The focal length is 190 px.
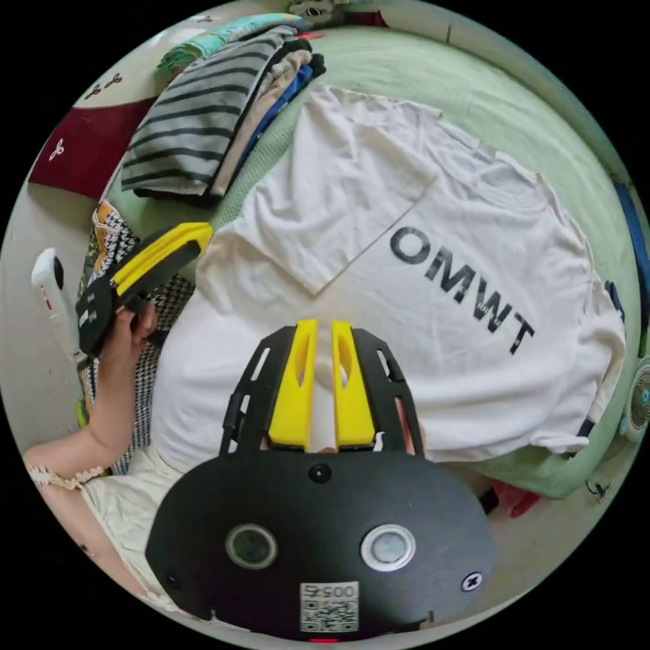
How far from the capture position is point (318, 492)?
0.04 meters

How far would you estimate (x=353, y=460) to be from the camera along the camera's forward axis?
0.05m

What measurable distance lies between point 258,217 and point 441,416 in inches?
12.54

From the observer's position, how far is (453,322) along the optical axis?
0.17m

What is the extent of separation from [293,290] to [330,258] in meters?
0.05

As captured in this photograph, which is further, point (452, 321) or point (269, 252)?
point (269, 252)

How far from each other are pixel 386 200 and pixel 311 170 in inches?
3.94

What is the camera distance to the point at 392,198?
0.561ft

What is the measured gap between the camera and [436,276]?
167 millimetres

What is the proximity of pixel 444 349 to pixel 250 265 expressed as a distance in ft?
0.78

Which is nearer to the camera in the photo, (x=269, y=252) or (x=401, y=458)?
(x=401, y=458)

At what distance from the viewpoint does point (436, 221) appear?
0.16 m

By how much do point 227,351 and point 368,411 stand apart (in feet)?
0.66

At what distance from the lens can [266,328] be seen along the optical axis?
0.22 metres

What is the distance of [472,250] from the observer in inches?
6.12

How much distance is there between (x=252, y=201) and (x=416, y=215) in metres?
0.20

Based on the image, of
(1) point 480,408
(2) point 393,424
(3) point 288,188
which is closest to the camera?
(2) point 393,424

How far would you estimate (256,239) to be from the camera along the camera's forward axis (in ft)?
0.68

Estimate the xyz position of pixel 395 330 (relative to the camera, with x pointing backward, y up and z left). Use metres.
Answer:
(-0.180, 0.000, -0.069)

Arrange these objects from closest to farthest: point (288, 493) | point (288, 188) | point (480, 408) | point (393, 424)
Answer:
1. point (288, 493)
2. point (393, 424)
3. point (480, 408)
4. point (288, 188)

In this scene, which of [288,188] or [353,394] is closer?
[353,394]

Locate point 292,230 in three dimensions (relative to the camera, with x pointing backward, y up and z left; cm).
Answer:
(-19.7, 11.2, 3.9)

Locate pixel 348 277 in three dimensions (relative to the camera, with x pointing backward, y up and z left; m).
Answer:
(-0.188, 0.053, -0.022)
